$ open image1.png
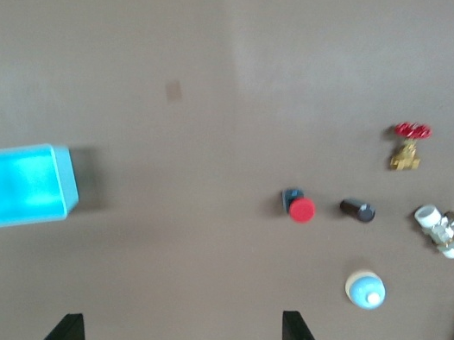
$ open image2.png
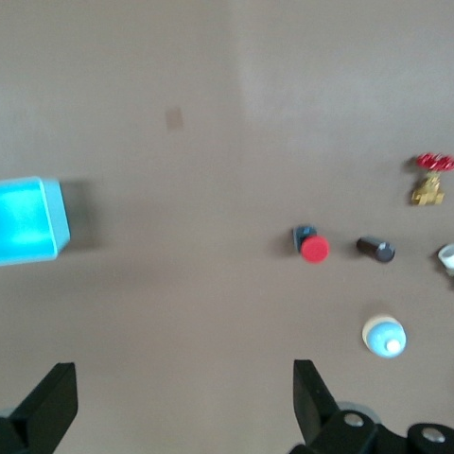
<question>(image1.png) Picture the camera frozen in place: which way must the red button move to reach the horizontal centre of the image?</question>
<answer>left</answer>
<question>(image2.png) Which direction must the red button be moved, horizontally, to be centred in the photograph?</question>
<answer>left</answer>
